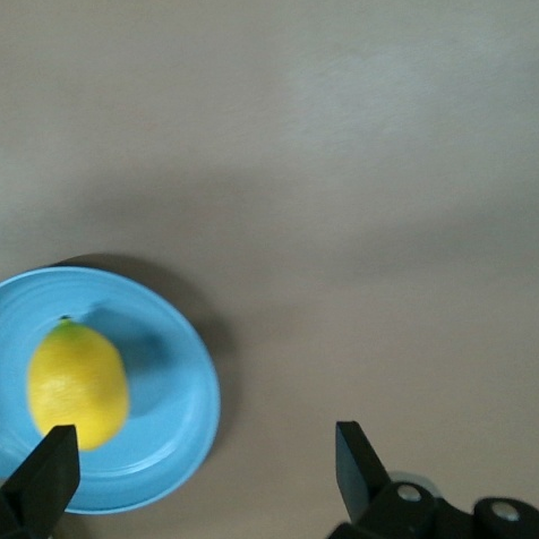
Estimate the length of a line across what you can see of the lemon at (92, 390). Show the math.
True span ~ 7.0 cm
Opposite edges: (29, 366), (128, 405)
Span in the image = sqrt((128 - 29)**2 + (405 - 366)**2) = 106 px
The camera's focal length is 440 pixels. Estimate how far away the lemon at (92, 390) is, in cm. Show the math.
Distance from the camera = focal length * true span / span in the image = 440 * 7.0 / 106 = 29.1 cm
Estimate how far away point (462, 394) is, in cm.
33.3
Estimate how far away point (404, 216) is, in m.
0.300
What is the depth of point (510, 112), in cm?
28.1
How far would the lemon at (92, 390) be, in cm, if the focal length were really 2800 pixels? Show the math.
Distance from the camera = focal length * true span / span in the image = 2800 * 7.0 / 106 = 184.9 cm
